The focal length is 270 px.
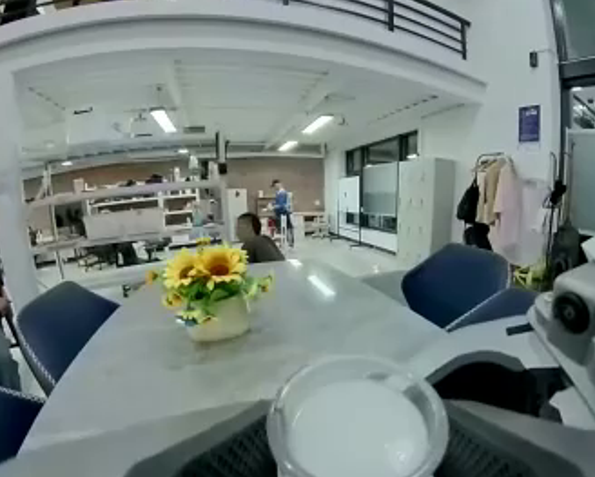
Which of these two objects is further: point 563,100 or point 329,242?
point 329,242

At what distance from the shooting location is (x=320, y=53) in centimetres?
251.0

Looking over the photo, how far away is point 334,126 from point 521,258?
4.01 metres

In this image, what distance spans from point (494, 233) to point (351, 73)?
100.11 inches

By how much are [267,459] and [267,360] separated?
0.37 m

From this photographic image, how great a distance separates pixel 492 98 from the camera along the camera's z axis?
2.97m

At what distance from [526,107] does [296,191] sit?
4.47m

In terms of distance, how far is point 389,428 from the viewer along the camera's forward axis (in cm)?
6.9

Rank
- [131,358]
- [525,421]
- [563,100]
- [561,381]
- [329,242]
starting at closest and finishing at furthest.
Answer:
[525,421], [561,381], [131,358], [563,100], [329,242]

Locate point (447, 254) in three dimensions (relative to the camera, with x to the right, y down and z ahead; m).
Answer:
(0.512, 0.048, 0.848)

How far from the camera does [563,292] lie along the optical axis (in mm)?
74

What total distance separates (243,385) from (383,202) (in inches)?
210.07

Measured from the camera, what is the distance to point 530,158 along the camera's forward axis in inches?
95.61

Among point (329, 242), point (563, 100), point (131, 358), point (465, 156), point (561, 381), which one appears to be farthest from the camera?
point (329, 242)

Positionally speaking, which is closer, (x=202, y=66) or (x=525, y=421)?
(x=525, y=421)

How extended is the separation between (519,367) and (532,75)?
410.1 cm

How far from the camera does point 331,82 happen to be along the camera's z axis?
355.5 centimetres

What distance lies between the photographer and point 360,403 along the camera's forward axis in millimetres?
80

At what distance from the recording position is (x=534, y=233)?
8.057 feet

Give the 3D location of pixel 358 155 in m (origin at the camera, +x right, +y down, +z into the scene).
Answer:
(1.275, -1.846, 5.807)

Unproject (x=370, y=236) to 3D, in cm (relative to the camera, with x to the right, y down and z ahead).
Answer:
(154.6, -5.7, 566.5)

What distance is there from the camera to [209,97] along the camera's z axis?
3.94 meters

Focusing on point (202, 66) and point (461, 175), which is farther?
point (461, 175)
